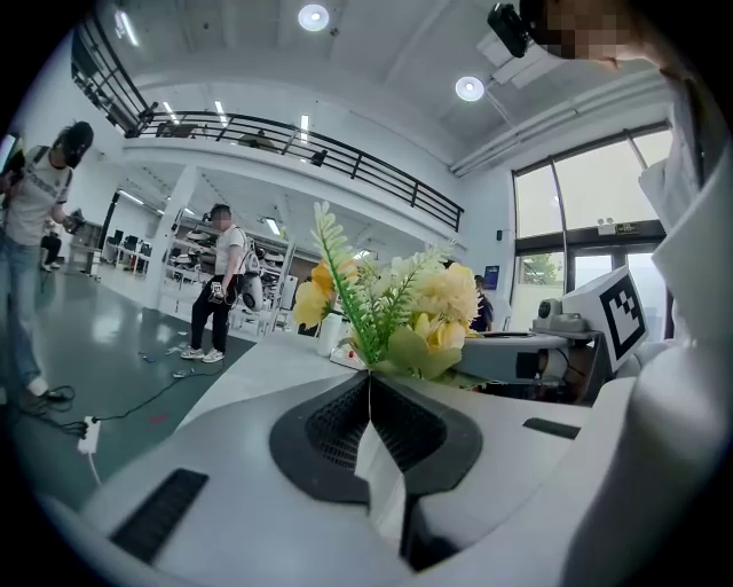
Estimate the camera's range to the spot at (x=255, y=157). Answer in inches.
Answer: 78.2 in.
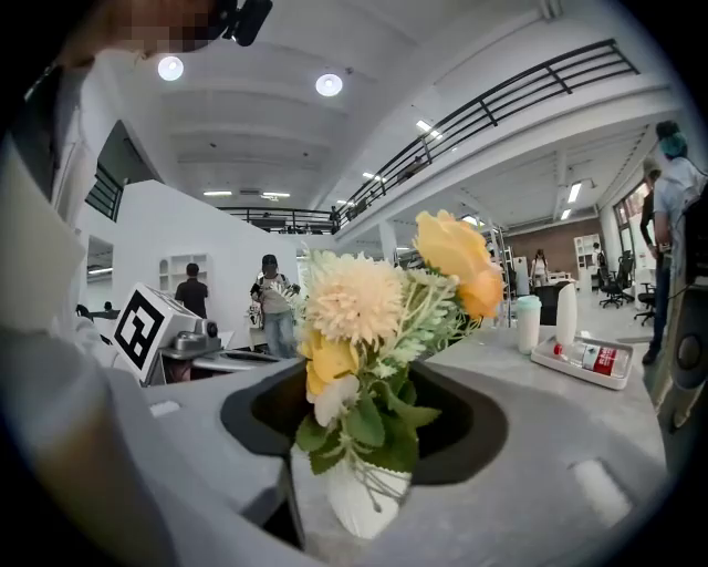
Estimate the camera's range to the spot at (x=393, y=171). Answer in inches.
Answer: 139.3 in.
